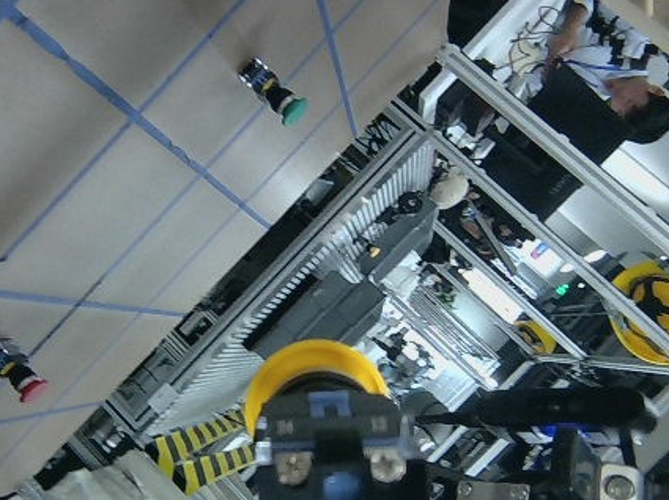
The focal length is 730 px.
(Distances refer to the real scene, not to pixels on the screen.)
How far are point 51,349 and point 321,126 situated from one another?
559 mm

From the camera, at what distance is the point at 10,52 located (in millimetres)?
521

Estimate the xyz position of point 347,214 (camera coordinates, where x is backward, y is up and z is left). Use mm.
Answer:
(-2080, 99, -34)

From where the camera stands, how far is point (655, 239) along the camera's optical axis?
1250mm

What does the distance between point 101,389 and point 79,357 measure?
0.243 meters

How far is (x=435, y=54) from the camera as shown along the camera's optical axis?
1.448 m

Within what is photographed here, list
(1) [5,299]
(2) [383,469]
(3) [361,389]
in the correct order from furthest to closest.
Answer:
(1) [5,299] → (3) [361,389] → (2) [383,469]

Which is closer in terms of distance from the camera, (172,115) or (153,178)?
(172,115)

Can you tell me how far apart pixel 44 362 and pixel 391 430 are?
0.982 meters

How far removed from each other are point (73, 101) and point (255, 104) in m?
0.349

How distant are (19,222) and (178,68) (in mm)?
218

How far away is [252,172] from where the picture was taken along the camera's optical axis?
1117mm

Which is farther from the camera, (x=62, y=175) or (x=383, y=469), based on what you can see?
(x=62, y=175)

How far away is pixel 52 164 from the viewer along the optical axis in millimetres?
666

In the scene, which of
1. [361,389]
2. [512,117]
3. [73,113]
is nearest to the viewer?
[361,389]

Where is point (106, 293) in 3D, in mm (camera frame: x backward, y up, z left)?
(-1006, -60, 321)

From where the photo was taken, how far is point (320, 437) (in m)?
0.130

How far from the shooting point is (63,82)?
1.946 feet

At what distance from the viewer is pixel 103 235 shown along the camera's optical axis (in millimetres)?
857

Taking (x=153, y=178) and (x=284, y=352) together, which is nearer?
(x=284, y=352)

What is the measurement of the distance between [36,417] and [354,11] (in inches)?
31.60

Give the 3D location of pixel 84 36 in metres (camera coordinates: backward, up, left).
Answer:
(-0.575, 0.168, 0.198)

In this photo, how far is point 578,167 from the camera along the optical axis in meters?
1.305
